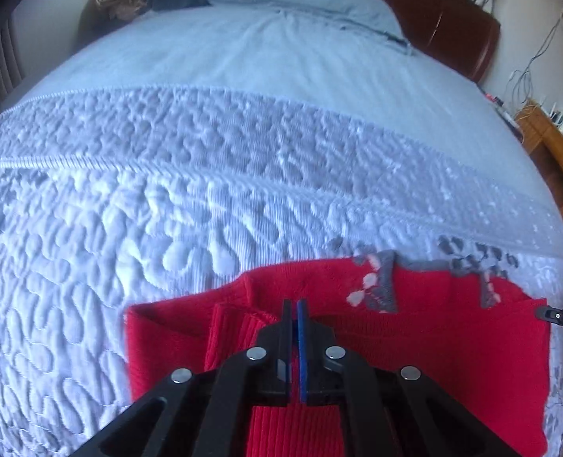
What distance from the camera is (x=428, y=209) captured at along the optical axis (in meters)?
0.24

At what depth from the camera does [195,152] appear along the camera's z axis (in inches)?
8.05

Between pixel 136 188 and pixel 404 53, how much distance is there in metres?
0.99

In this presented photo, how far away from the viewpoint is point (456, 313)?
0.17 meters

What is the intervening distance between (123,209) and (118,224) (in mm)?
13

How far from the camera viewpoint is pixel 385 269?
0.18 meters

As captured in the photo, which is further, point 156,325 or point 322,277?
point 322,277

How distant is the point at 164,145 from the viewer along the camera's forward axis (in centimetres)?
20.1

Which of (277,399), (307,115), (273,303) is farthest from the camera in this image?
(307,115)

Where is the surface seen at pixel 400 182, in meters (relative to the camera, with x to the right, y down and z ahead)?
(0.136, -0.055, 0.253)

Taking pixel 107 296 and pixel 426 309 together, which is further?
pixel 426 309

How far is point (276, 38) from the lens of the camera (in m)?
0.44

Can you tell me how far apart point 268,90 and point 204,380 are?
0.33m

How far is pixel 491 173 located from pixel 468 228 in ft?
0.81

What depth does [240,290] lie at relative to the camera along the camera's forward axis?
144mm

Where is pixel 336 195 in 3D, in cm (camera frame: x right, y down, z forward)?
(5.0, -3.0, 21.6)

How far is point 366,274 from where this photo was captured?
173 mm

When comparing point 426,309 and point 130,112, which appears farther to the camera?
point 130,112

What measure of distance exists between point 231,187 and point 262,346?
0.455ft

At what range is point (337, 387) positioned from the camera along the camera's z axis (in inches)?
2.49

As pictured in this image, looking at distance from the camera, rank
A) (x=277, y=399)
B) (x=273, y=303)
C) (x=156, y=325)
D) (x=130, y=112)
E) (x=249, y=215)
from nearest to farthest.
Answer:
(x=277, y=399)
(x=156, y=325)
(x=273, y=303)
(x=249, y=215)
(x=130, y=112)

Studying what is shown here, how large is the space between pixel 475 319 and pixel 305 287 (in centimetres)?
18.3

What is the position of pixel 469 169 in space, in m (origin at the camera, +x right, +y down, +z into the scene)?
(0.333, -0.113, 0.326)
